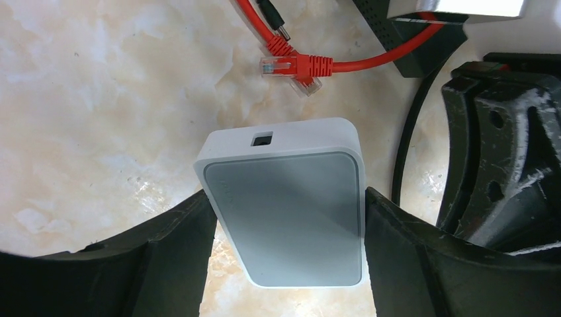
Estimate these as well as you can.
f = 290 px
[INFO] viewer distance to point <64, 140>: 17.2 cm
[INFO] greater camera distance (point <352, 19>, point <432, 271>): point <352, 19>
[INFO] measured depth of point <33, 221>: 18.0 cm
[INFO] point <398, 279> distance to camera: 9.3 cm
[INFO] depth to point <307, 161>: 10.5 cm
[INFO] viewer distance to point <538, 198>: 12.4 cm
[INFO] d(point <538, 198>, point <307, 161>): 10.7 cm
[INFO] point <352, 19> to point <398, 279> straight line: 16.4 cm
